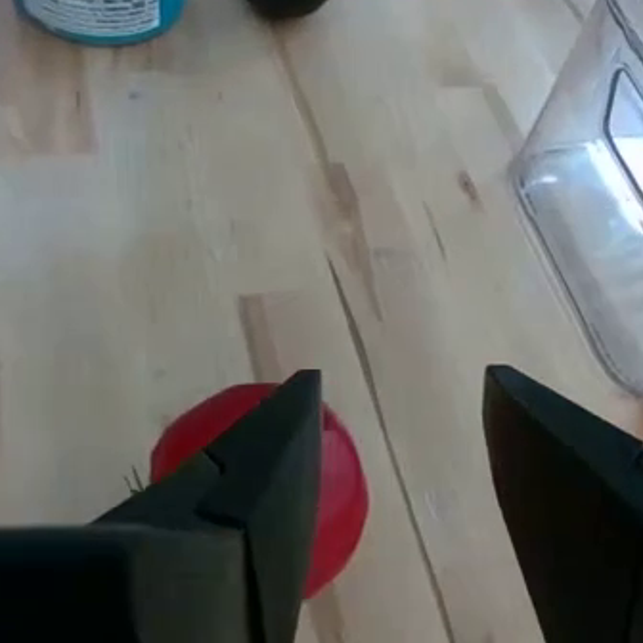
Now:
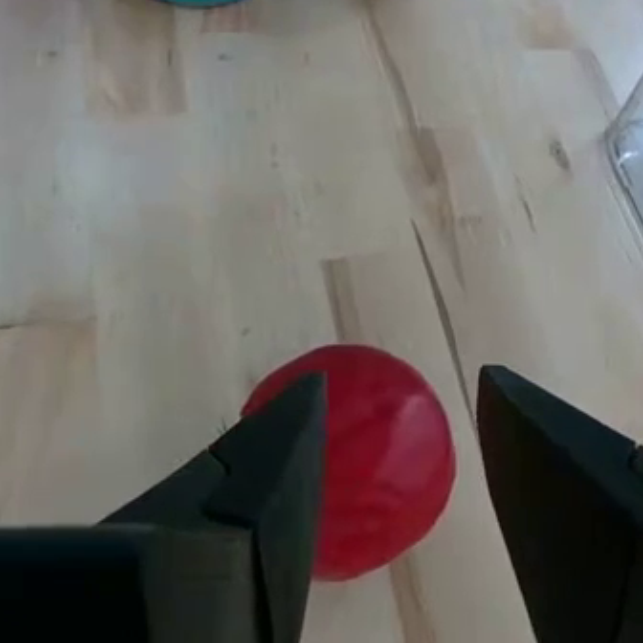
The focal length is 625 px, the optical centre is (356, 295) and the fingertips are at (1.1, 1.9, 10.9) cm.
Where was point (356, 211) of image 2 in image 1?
[271, 247]
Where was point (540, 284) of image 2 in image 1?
[453, 313]
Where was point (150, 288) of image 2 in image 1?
[56, 333]
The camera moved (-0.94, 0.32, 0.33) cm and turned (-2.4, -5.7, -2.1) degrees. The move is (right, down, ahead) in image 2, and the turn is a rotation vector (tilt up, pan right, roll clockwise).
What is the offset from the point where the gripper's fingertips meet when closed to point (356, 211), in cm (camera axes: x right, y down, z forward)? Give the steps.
Same point in image 1: (271, 247)
Lens distortion: small, but the point shifts too little to triangulate reliably
Depth ≈ 26.9 cm
Right of the camera = (x - centre x) × depth / focal length = (356 - 356) × 26.9 / 625 = 0.0 cm
Down from the camera = (y - centre y) × depth / focal length = (211 - 295) × 26.9 / 625 = -3.6 cm
From the fingertips = (right, down, depth) - fingertips = (0.0, -3.6, 26.9) - (1.1, 1.9, 10.9) = (-1.1, -5.5, 16.0) cm
Between the fingers? no
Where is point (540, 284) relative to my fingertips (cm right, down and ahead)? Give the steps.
Same point in image 1: (453, 313)
Lens distortion: small, but the point shifts too little to triangulate reliably
Depth ≈ 26.9 cm
Right of the camera = (x - centre x) × depth / focal length = (540 - 356) × 26.9 / 625 = 7.9 cm
Down from the camera = (y - centre y) × depth / focal length = (284 - 295) × 26.9 / 625 = -0.5 cm
From the fingertips = (right, down, depth) - fingertips = (7.9, -0.5, 26.9) - (1.1, 1.9, 10.9) = (6.8, -2.4, 16.0) cm
Between the fingers? no
